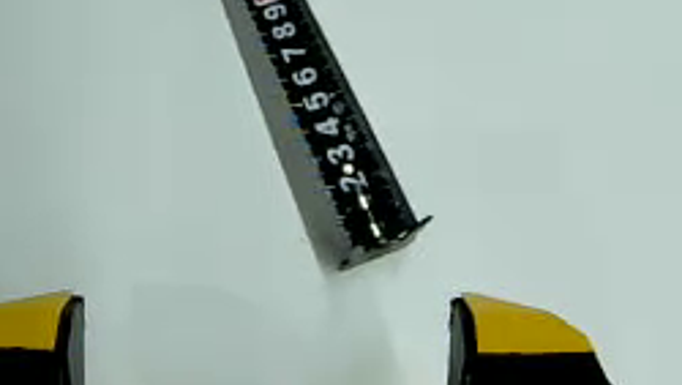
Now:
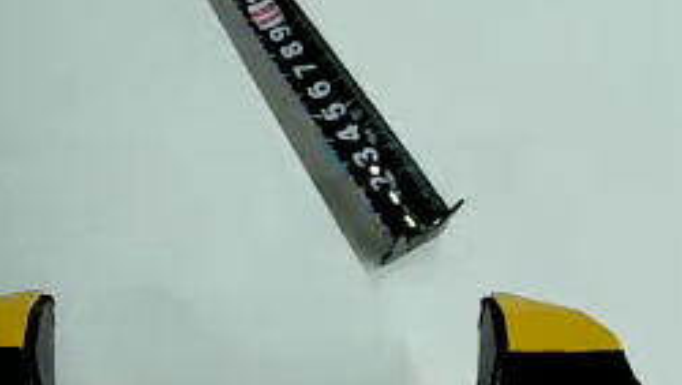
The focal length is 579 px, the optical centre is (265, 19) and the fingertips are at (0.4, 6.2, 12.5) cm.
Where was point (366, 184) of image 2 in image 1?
[336, 184]
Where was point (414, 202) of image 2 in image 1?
[383, 210]
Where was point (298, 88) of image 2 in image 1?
[283, 73]
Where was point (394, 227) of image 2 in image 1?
[355, 234]
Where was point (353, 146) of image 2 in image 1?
[330, 141]
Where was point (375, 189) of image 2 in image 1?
[344, 190]
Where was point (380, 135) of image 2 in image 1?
[359, 132]
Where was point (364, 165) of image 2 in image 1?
[337, 163]
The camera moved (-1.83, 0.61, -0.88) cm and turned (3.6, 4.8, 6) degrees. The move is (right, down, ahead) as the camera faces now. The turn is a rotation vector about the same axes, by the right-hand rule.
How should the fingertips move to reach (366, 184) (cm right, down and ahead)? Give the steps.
Match in image 1: (336, 184)
Lens distortion: small
Without the rotation = (336, 184) rotated by (-3.6, -4.8, -6) degrees = (307, 217)
Parallax in x = 307 − 366 = -59 px
Pixels from centre = 307 − 265 = 42 px
Depth = (focal length × move right − pixels from centre × move ahead) ÷ parallax = (579 × (-1.83) − 42 × (-0.88)) ÷ (-59) = (-1059.57 − (-36.96)) ÷ (-59) = -1022.61 ÷ (-59) = 17.3 cm
Right of the camera ≈ 3.2 cm
Down from the camera ≈ 5.1 cm
Offset = (right, down, depth) − fingertips = (3.2, 5.1, 17.3) − (0.4, 6.2, 12.5) = (2.8, -1.1, 4.8) cm
Would closing now pinch that exact spot? no
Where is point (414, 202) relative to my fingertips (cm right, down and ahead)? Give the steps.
Match in image 1: (383, 210)
Lens distortion: noticeable, but triangulation still works here
Without the rotation = (383, 210) rotated by (-3.6, -4.8, -6) degrees = (357, 237)
Parallax in x = 357 − 414 = -57 px
Pixels from centre = 357 − 265 = 92 px
Depth = (focal length × move right − pixels from centre × move ahead) ÷ parallax = (579 × (-1.83) − 92 × (-0.88)) ÷ (-57) = (-1059.57 − (-80.96)) ÷ (-57) = -978.61 ÷ (-57) = 17.2 cm
Right of the camera ≈ 4.7 cm
Down from the camera ≈ 5.8 cm
Offset = (right, down, depth) − fingertips = (4.7, 5.8, 17.2) − (0.4, 6.2, 12.5) = (4.3, -0.4, 4.7) cm
Would closing now pinch that exact spot? no
